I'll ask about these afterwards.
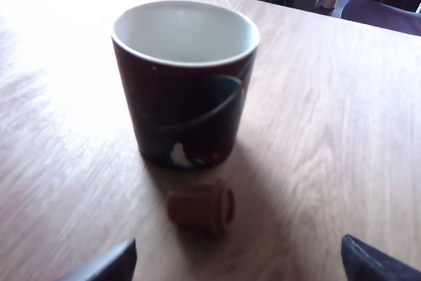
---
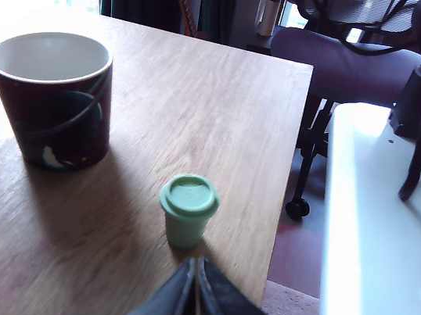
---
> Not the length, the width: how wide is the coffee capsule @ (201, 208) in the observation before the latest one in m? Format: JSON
{"result_m": 0.036}
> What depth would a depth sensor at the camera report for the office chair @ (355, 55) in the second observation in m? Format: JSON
{"result_m": 1.214}
